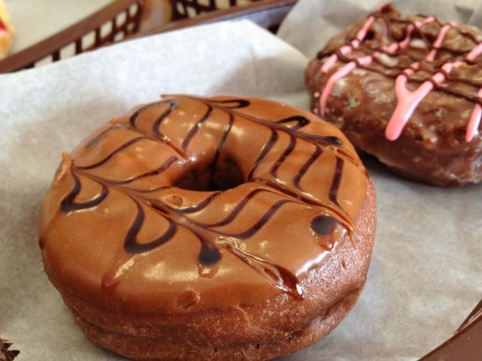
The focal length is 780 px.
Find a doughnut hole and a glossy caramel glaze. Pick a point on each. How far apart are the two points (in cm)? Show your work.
Doughnut hole: at (211, 177), depth ≈ 22.3 cm
Glossy caramel glaze: at (189, 207), depth ≈ 19.1 cm
Difference across the image ≈ 0.9 cm
Depth difference = 22.3 - 19.1 = 3.2 cm
Total distance = √(difference across the image² + depth difference²) = √(0.9² + 3.2²) = 3.3 cm
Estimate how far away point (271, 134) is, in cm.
21.2
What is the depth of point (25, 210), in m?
0.22
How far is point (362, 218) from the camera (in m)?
0.19
